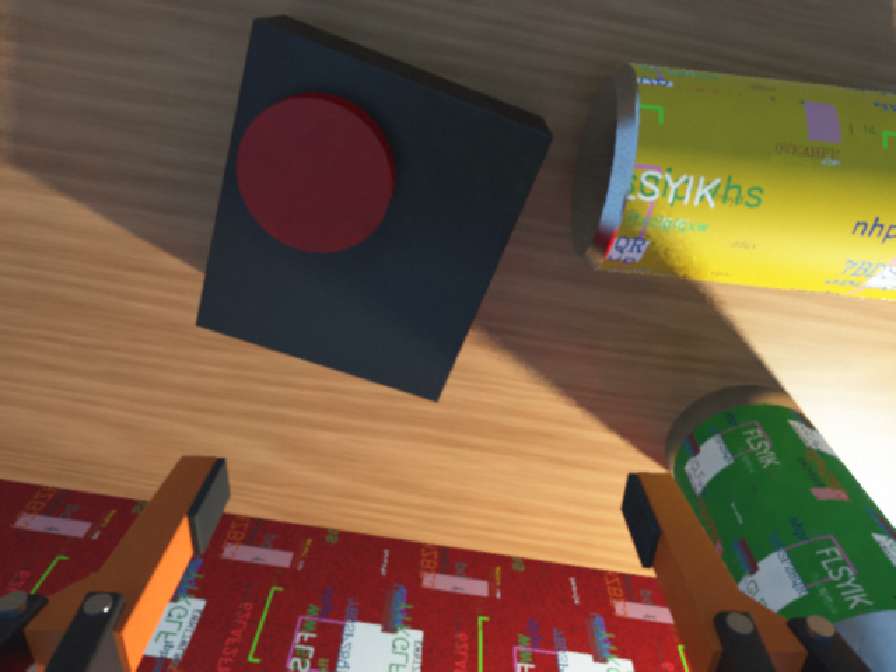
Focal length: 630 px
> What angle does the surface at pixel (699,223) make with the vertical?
81°
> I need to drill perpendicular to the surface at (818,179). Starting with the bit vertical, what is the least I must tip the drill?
18°
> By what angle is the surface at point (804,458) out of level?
90°
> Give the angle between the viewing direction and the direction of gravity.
29°
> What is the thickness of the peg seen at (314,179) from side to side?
4.9 cm
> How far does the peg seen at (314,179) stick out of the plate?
1.1 cm
